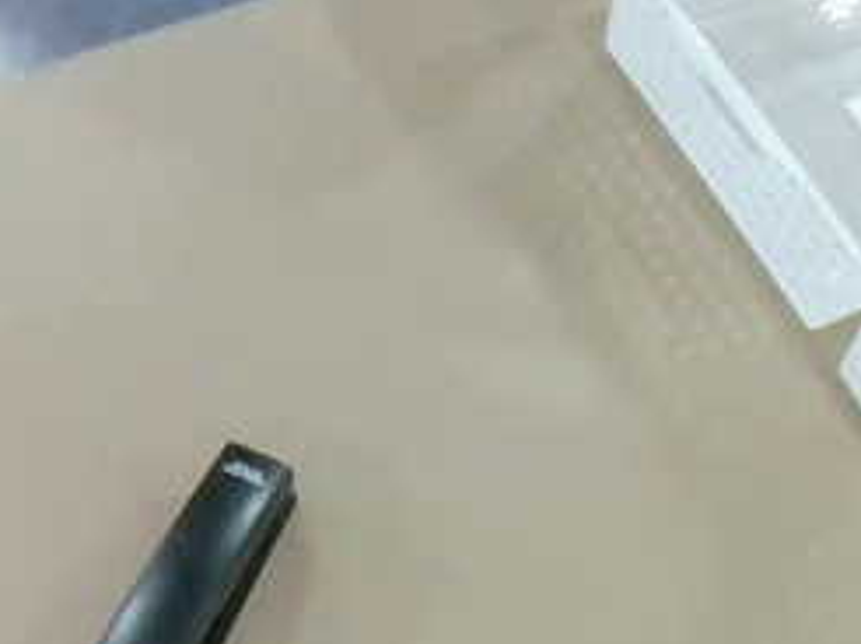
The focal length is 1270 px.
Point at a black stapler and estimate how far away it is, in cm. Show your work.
Position in the image: (166, 638)
Endpoints: (141, 574), (232, 620)
Size in the image = √((232 - 141)² + (620 - 574)²) = 102 px
Actual size ≈ 3.6 cm
Depth = focal length · actual size / size in the image = 1270 · 3.6 / 102 = 44.8 cm
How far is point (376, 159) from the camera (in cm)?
58.5
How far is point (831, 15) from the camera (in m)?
0.67
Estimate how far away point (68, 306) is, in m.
0.53
